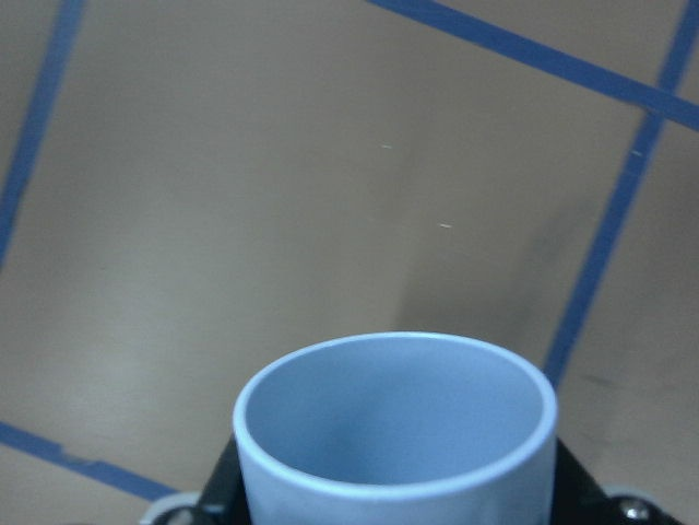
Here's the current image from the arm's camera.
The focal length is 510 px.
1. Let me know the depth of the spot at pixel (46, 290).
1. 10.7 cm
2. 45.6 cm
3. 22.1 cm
3. 22.1 cm
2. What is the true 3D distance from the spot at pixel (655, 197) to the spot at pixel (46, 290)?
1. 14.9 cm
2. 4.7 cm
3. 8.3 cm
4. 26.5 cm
4. 26.5 cm
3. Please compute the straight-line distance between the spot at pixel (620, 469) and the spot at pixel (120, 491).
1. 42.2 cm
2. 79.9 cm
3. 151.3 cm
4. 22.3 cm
4. 22.3 cm
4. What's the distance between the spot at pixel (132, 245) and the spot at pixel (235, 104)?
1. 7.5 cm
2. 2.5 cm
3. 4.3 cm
1. 7.5 cm
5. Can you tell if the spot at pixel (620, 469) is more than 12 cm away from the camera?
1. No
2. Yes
2. Yes
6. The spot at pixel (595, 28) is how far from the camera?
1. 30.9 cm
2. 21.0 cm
2. 21.0 cm
